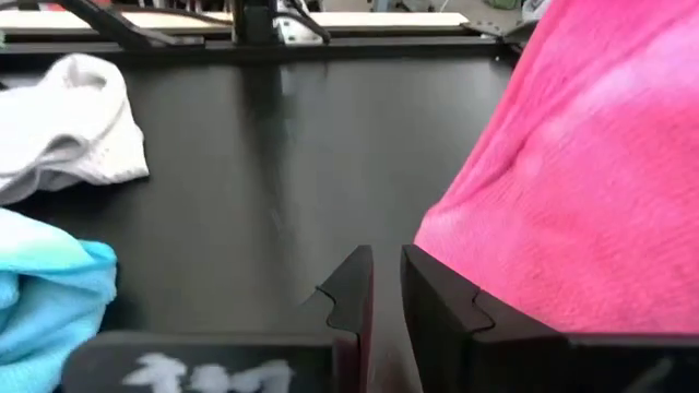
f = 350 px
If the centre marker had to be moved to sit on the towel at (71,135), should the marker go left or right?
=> left
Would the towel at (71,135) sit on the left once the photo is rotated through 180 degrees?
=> no
